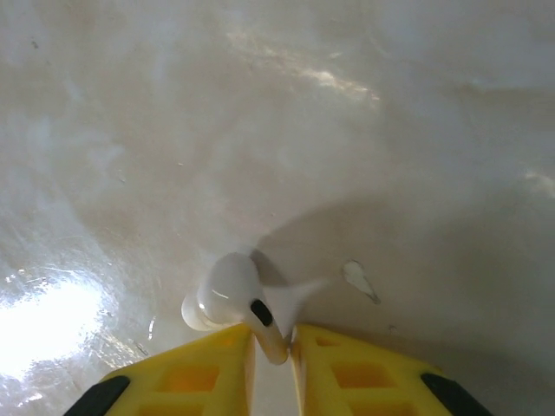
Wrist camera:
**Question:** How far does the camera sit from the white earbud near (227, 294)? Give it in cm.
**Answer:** 8.9

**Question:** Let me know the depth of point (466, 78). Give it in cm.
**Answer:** 6.1

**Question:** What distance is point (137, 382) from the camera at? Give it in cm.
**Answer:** 6.2

